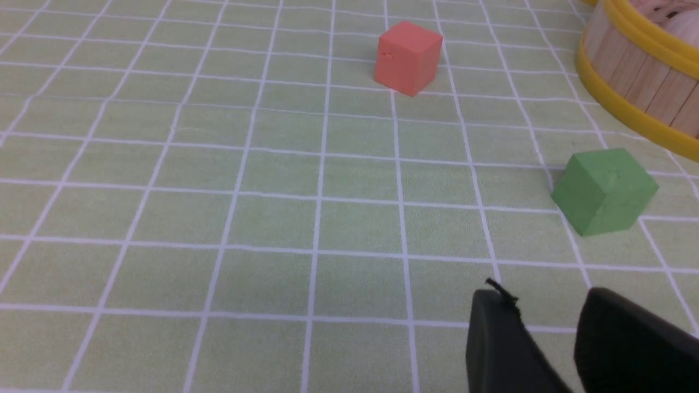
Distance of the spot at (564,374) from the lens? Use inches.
Roughly 8.6 in
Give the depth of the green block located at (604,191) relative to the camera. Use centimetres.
Roughly 26.1 cm
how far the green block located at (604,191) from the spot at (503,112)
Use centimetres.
Roughly 12.1 cm
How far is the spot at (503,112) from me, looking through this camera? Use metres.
Roughly 0.363 m
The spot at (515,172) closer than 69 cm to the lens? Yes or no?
Yes
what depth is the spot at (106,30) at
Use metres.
Roughly 0.399 m
